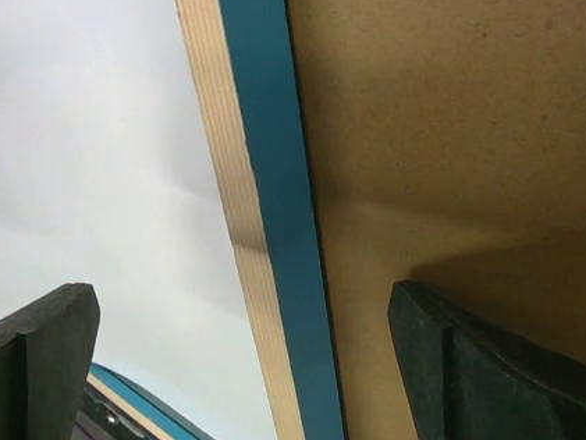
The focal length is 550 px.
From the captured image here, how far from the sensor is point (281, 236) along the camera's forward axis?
14.9 centimetres

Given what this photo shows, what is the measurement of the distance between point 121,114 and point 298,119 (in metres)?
0.08

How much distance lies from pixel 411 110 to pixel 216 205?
3.23 inches

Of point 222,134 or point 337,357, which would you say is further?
point 337,357

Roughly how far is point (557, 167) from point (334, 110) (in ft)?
0.17

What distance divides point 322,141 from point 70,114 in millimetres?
117

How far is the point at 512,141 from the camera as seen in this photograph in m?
0.11

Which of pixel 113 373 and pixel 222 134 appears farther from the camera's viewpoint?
pixel 113 373

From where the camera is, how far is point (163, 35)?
6.19 inches

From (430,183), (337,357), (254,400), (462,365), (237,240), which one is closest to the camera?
(462,365)

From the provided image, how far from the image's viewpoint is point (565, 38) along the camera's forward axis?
0.10 metres

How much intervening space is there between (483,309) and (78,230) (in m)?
0.19

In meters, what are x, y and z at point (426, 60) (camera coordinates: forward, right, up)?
(0.115, 0.028, 0.033)

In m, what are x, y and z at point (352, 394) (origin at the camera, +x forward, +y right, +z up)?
(0.198, 0.021, -0.063)

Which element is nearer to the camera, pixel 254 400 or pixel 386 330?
pixel 386 330

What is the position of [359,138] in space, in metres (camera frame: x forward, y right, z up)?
(0.137, 0.016, 0.020)

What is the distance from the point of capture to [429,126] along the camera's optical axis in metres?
0.12

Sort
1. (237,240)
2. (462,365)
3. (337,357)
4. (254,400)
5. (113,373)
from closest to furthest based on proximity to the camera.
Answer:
(462,365)
(237,240)
(337,357)
(254,400)
(113,373)

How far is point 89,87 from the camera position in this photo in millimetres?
193

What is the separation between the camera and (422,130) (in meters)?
0.12

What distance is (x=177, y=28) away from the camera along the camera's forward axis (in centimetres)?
15.2

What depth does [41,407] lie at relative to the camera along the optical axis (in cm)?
10.7

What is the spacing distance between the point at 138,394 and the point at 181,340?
0.282ft
